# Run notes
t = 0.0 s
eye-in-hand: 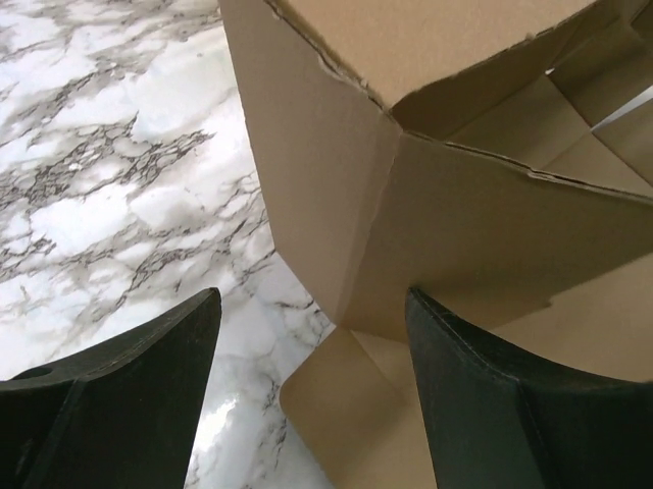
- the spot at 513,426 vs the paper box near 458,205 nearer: the spot at 513,426
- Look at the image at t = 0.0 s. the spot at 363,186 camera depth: 0.100m
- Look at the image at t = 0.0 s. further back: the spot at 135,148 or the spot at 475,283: the spot at 135,148
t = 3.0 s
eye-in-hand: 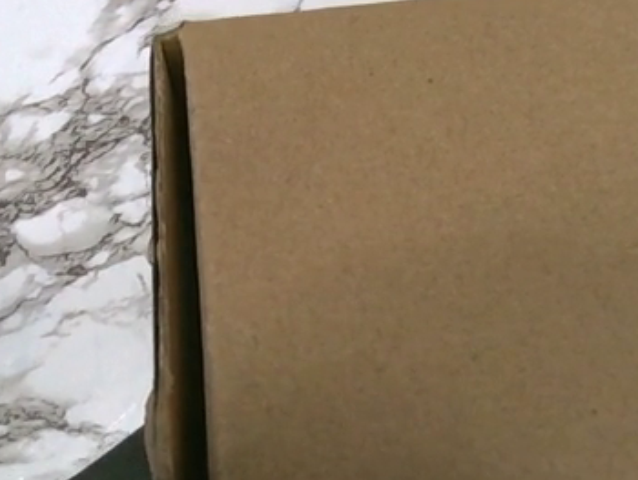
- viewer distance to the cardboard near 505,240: 0.078m
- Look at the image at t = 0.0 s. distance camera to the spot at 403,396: 0.221m
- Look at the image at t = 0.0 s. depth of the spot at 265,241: 0.253m
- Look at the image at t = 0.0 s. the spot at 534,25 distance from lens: 0.091m
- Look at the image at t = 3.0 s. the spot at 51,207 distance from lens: 0.289m
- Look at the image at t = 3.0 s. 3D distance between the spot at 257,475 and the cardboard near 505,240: 0.036m
